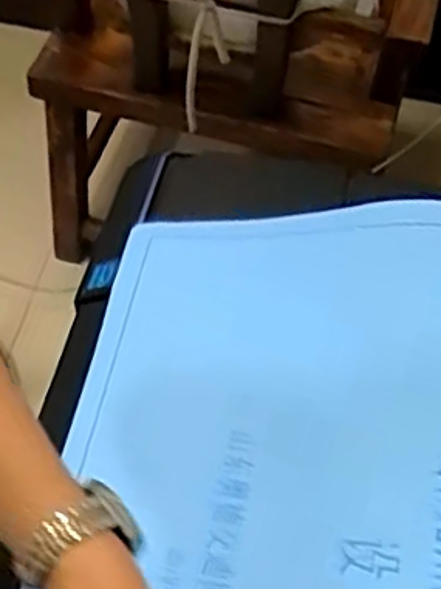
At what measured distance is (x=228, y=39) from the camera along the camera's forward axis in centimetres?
129.7

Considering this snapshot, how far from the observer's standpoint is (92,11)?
1532 millimetres

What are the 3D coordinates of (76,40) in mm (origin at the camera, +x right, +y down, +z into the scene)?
(-257, -454, 1539)

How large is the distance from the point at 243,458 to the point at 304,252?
18.2 centimetres

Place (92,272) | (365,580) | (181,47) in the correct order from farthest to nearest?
(181,47) → (92,272) → (365,580)

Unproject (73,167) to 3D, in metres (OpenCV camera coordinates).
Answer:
(-0.280, -0.242, 1.648)

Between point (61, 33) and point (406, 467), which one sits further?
point (61, 33)

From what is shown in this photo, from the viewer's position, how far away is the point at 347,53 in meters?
1.49

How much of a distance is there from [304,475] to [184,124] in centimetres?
94.7

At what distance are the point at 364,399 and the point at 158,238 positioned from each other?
23.2cm

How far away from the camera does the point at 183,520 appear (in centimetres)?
56.1

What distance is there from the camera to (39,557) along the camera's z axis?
375 mm

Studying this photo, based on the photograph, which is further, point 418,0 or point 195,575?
point 418,0

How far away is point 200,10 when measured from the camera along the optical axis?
1.23 meters

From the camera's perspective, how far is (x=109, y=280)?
712 mm

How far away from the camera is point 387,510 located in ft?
1.73

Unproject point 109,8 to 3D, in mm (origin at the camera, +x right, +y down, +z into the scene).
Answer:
(-201, -517, 1557)

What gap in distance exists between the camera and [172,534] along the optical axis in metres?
0.56

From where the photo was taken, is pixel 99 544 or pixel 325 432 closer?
pixel 99 544

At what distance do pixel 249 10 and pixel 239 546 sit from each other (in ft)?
2.79

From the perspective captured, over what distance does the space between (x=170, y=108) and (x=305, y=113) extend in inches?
8.57

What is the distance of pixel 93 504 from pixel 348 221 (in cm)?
35.4

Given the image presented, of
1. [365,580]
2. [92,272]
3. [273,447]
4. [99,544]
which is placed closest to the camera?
[99,544]
